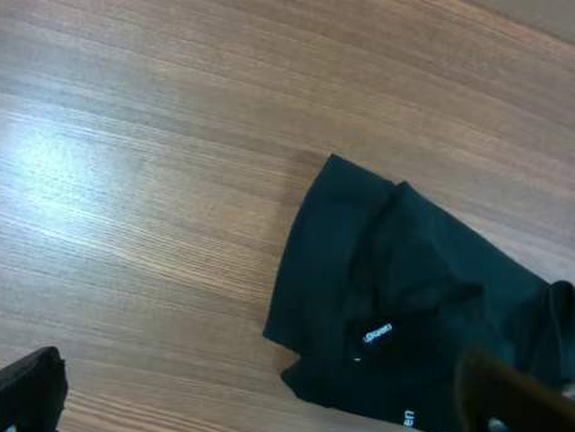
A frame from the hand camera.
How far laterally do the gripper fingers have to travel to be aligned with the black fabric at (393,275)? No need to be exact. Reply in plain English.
11 centimeters to the right, more or less.

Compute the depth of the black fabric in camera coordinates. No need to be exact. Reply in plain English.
Looks like 35 centimeters.

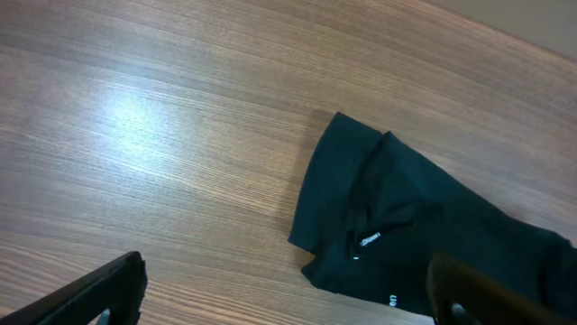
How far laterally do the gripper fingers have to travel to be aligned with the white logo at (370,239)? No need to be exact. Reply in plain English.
11 centimeters to the right, more or less.

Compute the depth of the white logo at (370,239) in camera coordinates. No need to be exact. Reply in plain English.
Looks like 39 centimeters.

